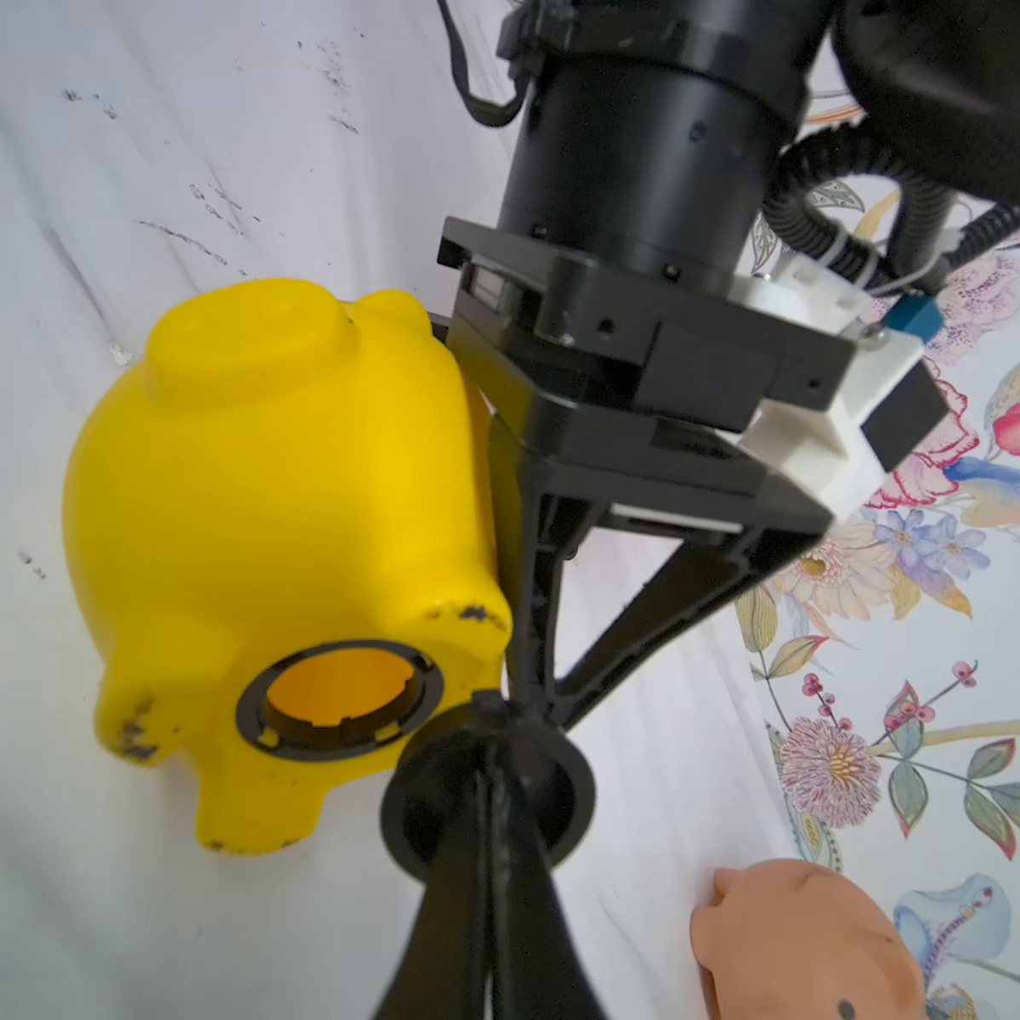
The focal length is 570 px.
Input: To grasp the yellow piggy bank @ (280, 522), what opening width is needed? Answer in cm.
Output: 7.5 cm
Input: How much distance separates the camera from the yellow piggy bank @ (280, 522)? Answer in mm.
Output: 96 mm
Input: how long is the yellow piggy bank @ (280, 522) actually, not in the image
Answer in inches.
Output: 4.6 in
